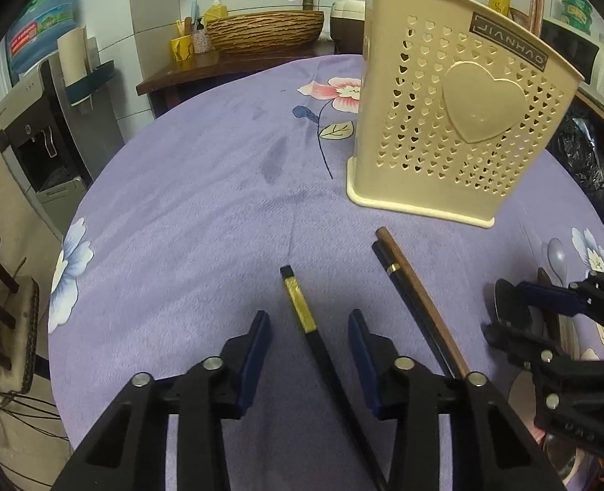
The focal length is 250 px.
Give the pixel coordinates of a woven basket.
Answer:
[264,30]

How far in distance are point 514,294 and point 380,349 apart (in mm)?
113

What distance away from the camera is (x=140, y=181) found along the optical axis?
0.656 ft

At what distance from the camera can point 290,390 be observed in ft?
0.35

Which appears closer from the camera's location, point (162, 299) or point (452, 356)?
point (452, 356)

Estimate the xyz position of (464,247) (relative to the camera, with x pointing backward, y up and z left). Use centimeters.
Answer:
(-15.7, -0.1, -12.0)

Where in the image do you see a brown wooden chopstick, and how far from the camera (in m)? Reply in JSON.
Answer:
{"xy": [423, 302], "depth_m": 0.128}

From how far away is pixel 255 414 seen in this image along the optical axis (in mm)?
99

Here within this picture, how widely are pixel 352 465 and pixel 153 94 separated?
3.190 feet

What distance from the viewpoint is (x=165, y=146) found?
23.3 cm

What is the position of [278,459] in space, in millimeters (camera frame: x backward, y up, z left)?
(-85, -100, 12)

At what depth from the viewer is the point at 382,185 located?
0.538ft

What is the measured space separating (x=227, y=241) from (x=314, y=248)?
2.21 inches

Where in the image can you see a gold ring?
(394, 269)

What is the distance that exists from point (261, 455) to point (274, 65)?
750 mm

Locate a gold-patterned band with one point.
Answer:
(301, 306)

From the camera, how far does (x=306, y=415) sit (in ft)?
0.33

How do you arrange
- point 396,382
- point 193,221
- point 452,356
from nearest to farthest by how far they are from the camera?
point 396,382 → point 452,356 → point 193,221

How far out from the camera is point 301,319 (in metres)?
0.12

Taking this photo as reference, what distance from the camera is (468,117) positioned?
4.09 inches
